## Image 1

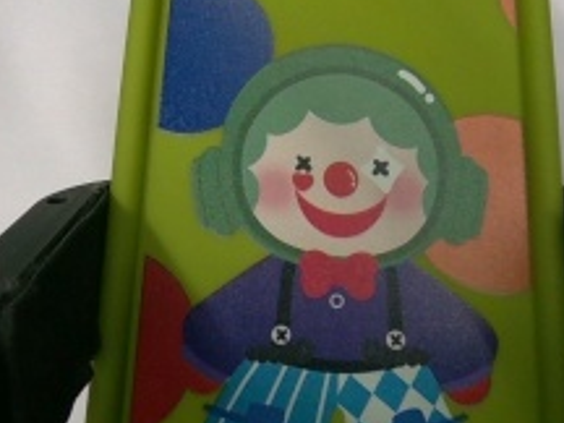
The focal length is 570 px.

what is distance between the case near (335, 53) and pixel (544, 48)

Roughly 3.2 cm

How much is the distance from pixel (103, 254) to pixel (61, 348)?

Roughly 1.6 cm

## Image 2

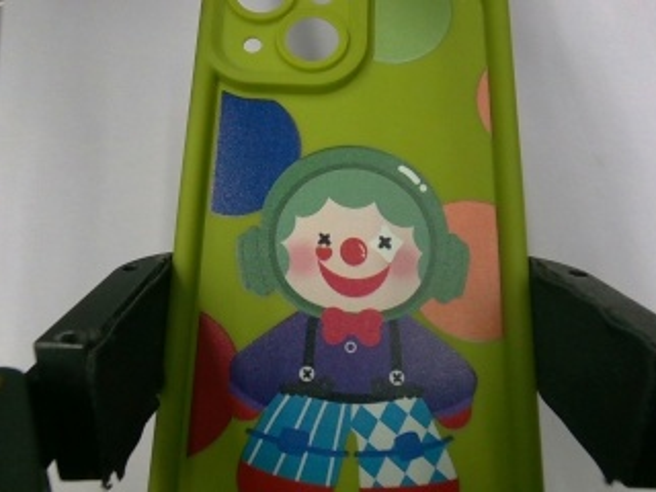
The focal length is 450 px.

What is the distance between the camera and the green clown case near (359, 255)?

Roughly 8.3 cm

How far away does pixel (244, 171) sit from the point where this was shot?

Roughly 8.6 cm

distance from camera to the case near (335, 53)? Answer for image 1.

Roughly 8.7 cm

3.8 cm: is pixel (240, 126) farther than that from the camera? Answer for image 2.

Yes

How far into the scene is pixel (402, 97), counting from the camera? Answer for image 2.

Roughly 9.2 cm

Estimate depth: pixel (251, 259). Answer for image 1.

Roughly 8.3 cm

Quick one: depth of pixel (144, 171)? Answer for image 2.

Roughly 18.3 cm

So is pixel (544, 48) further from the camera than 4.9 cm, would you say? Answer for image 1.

Yes

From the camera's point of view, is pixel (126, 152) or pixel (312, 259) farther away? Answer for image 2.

Pixel (126, 152)

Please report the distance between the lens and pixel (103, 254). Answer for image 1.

Roughly 8.2 cm

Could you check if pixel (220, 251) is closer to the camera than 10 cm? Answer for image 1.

Yes

